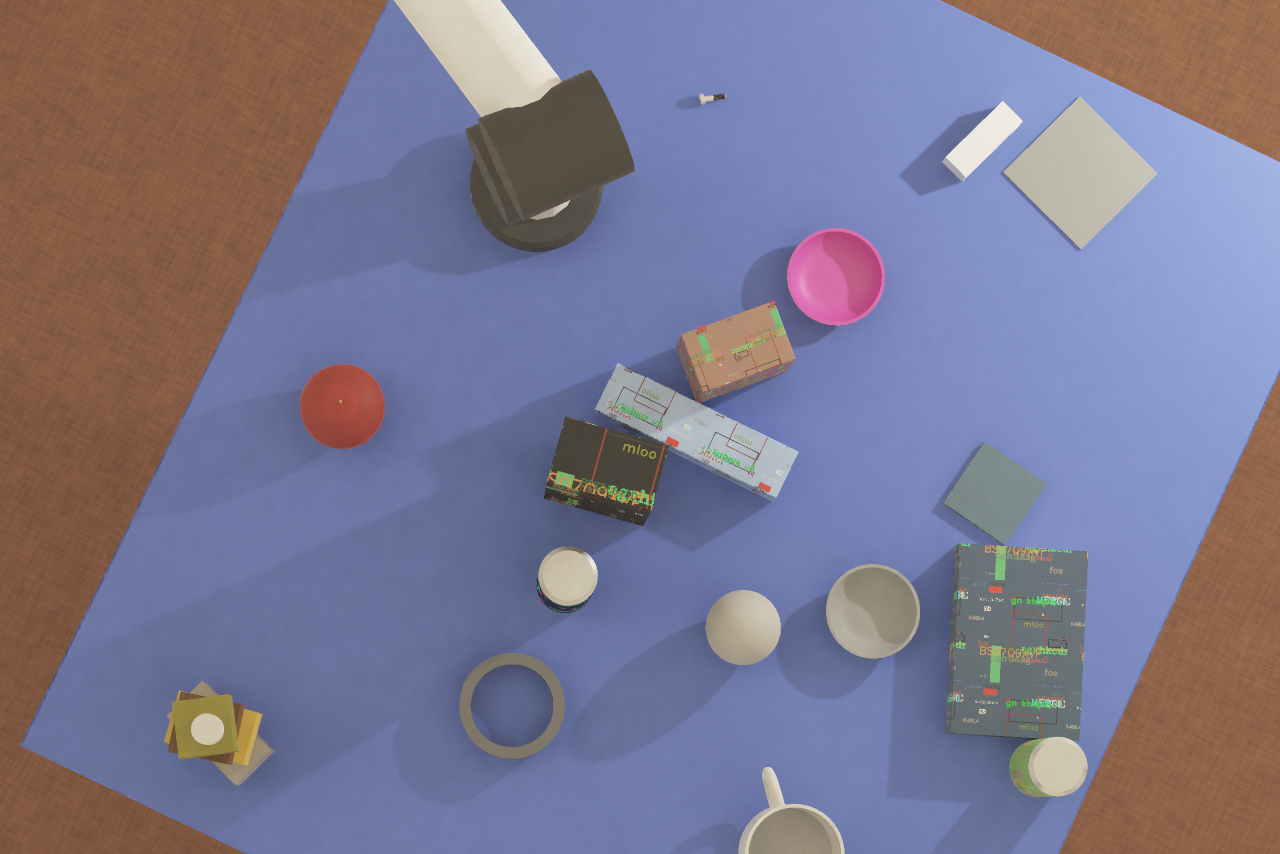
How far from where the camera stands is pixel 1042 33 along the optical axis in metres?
4.53

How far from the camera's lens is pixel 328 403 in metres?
3.46

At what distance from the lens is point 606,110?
315.0 centimetres

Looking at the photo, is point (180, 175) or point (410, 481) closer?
point (410, 481)

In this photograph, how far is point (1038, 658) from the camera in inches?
137.72

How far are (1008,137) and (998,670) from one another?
504 mm

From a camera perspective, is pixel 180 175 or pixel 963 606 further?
pixel 180 175

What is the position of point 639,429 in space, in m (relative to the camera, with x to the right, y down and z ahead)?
(0.000, 0.002, 3.501)

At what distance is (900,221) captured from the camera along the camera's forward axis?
3.57 meters

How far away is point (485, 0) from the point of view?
3.20 meters

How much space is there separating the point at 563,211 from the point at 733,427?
0.836ft

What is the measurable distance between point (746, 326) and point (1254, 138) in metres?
1.27

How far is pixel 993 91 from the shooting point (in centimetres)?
358.6

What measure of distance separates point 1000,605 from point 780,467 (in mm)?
239

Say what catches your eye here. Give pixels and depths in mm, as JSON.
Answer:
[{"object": "box", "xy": [696, 432], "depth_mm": 3502}]

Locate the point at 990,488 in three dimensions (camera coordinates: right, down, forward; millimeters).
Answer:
(326, 57, 3540)

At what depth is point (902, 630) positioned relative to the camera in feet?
11.55
